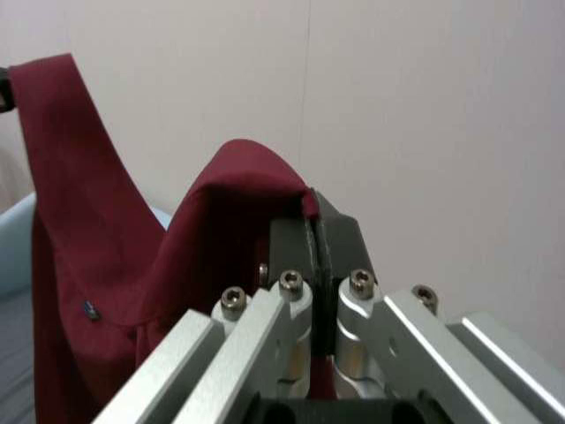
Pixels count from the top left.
### Give me the depth of the point at (x=395, y=254). (Unit: cm)
71.7 cm.

### In three-dimensional space, how far apart are the point at (x=526, y=232) and the point at (x=394, y=79) in cm?
35.9 cm.

### Tell me the distance between the camera and the point at (x=394, y=79). (Unit: cm)
60.9 cm.

### Of the point at (x=384, y=203) and the point at (x=512, y=117), which lies nearer to the camera?
The point at (x=512, y=117).

### Is the point at (x=512, y=238) less than 30 cm out from the lens? Reply YES or NO.
NO.

